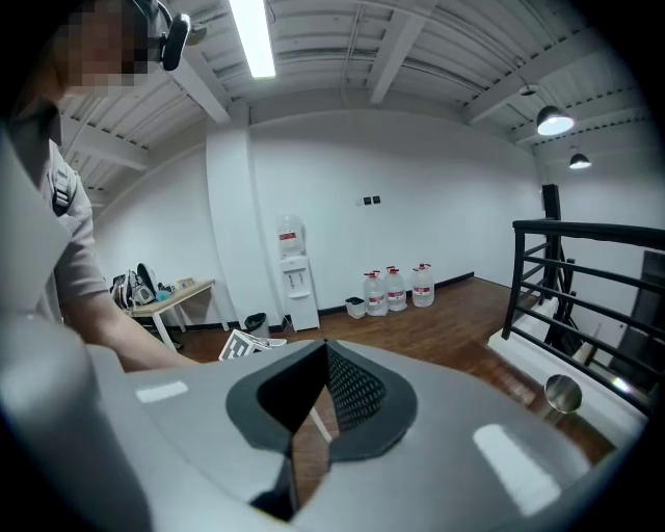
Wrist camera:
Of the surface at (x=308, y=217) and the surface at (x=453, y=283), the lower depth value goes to the surface at (x=308, y=217).
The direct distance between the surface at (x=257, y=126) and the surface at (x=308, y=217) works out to 141cm.
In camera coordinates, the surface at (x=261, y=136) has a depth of 157cm.
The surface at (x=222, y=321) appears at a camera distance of 189cm.
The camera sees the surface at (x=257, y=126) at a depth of 153cm.
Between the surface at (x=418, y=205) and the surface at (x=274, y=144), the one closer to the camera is the surface at (x=274, y=144).
